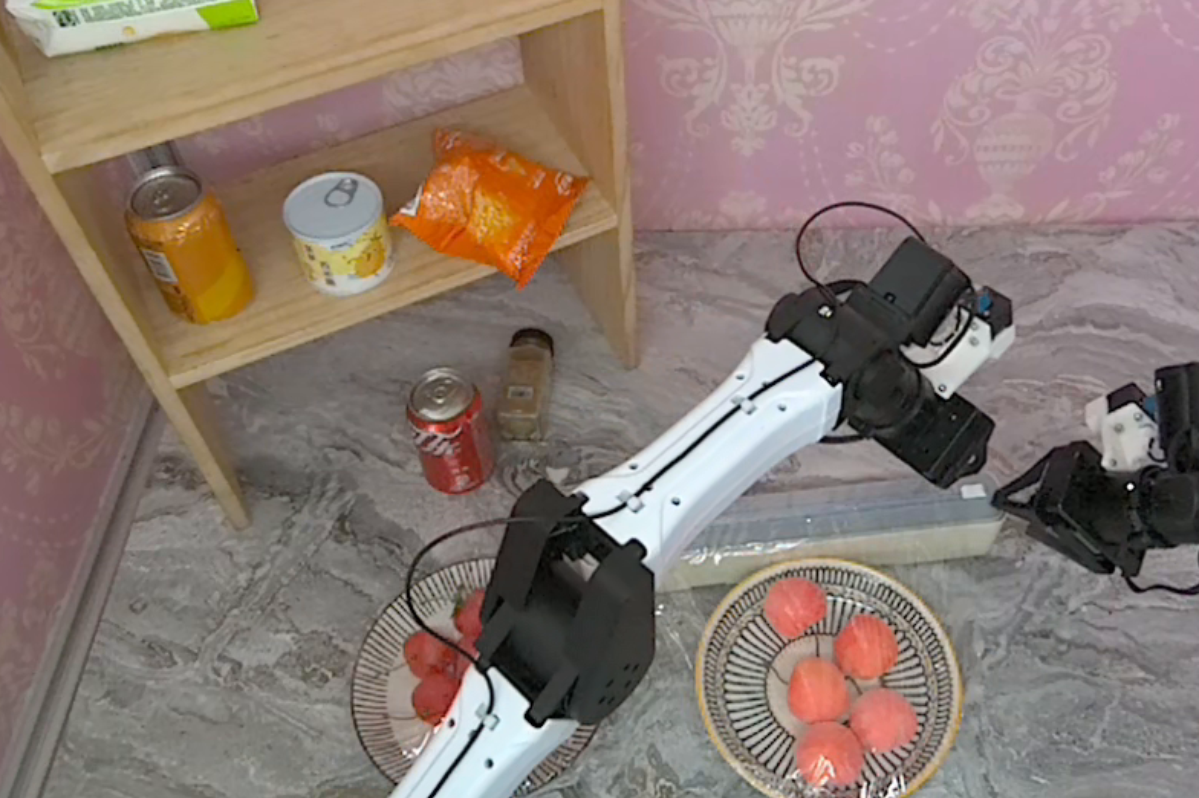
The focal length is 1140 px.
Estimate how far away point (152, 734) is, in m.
0.90
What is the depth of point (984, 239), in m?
1.24
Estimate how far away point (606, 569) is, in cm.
61.5
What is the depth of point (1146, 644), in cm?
93.6
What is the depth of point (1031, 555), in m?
0.99
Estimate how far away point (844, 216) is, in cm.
124.8
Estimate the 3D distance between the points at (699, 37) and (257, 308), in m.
0.47
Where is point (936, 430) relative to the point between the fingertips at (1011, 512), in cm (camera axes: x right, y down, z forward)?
-8.6, -7.7, -10.2
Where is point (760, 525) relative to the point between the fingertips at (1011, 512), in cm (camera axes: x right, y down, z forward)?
-21.4, 0.6, -2.7
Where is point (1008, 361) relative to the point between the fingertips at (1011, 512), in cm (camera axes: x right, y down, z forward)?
4.6, -12.6, 17.0
